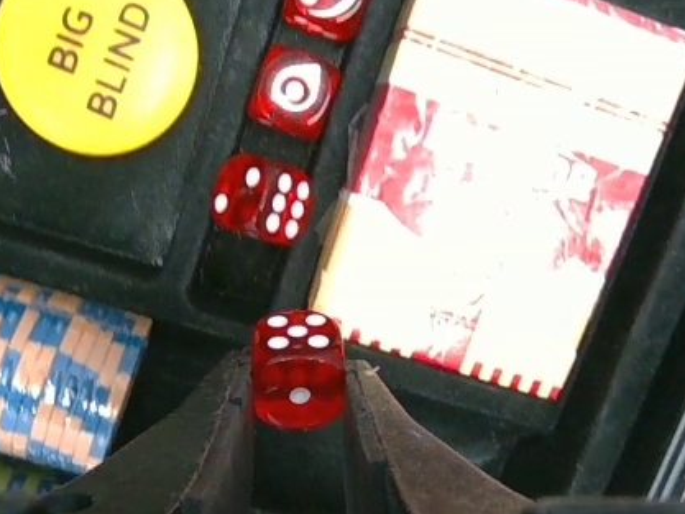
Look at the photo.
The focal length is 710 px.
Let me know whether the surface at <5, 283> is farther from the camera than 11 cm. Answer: Yep.
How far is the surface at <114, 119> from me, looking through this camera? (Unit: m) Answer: 0.172
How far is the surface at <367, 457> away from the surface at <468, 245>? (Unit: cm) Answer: 8.2
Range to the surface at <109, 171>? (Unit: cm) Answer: 17.7
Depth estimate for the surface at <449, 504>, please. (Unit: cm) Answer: 7.2
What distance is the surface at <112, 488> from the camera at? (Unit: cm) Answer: 7.5
